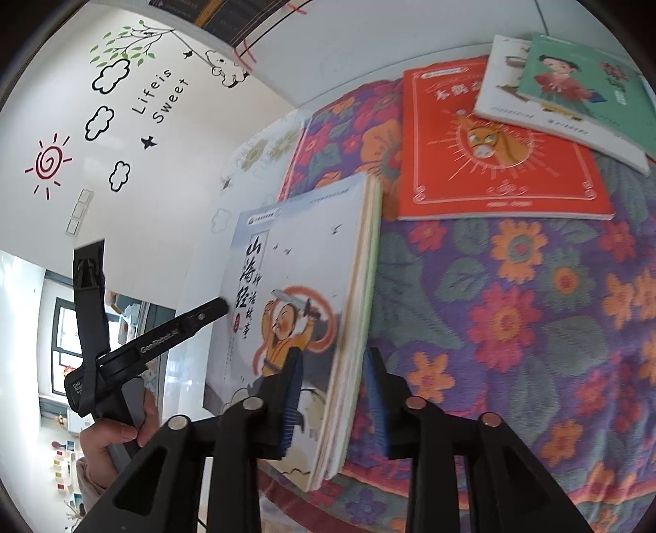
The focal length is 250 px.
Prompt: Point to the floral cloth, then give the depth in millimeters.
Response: x=513, y=312, 118mm

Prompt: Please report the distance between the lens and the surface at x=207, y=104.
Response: Looks like 1212mm.

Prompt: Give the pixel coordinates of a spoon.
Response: I don't see a spoon.

